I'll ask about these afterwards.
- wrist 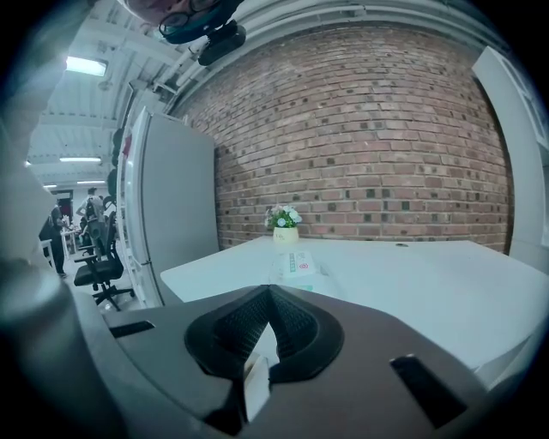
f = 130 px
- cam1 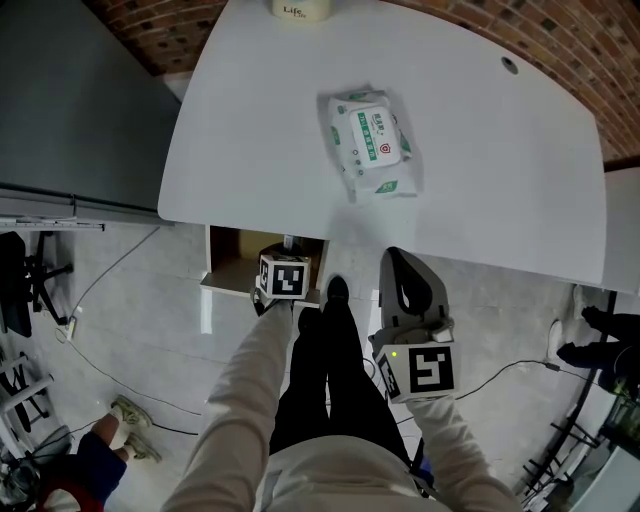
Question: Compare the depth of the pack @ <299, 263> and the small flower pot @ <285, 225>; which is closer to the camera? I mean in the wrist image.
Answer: The pack

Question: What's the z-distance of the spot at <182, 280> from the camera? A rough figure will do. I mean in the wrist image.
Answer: 11 inches

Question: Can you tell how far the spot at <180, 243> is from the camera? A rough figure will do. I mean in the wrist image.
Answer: 26 inches

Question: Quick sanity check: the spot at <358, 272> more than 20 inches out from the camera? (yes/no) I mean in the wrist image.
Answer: No

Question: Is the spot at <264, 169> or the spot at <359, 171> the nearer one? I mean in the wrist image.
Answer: The spot at <359, 171>

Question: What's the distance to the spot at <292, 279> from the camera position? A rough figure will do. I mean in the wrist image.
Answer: 8 inches

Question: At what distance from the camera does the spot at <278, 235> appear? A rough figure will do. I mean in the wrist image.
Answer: 24 inches

